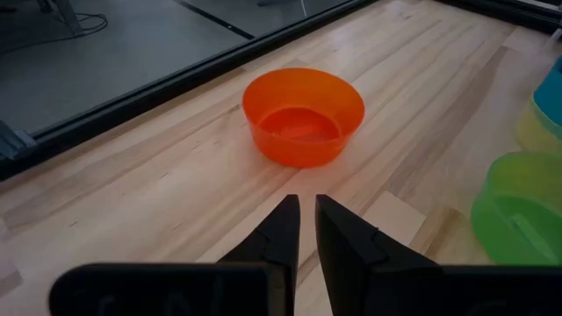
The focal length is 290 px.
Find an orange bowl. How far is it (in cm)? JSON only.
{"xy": [303, 106], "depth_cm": 33.6}
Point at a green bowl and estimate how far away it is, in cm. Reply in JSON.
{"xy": [515, 214], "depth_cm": 24.8}
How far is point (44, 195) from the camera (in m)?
0.24
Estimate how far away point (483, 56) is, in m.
0.45
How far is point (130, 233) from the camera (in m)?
0.23
